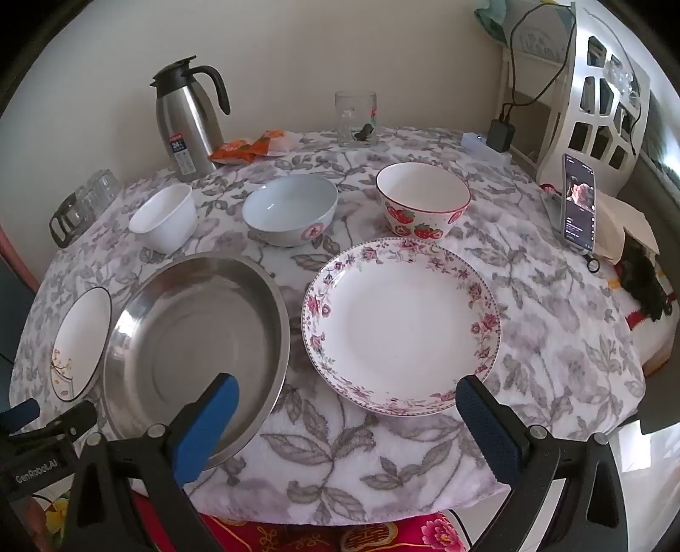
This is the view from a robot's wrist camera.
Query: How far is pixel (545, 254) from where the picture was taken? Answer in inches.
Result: Approx. 11.4 inches
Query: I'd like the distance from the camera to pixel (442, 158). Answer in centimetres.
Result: Approx. 43.3 centimetres
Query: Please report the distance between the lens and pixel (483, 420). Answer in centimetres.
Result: Approx. 7.5 centimetres
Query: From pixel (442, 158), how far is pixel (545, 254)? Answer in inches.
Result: Approx. 10.8 inches
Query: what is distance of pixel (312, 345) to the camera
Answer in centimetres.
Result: Approx. 21.4 centimetres
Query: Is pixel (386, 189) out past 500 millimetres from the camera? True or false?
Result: False
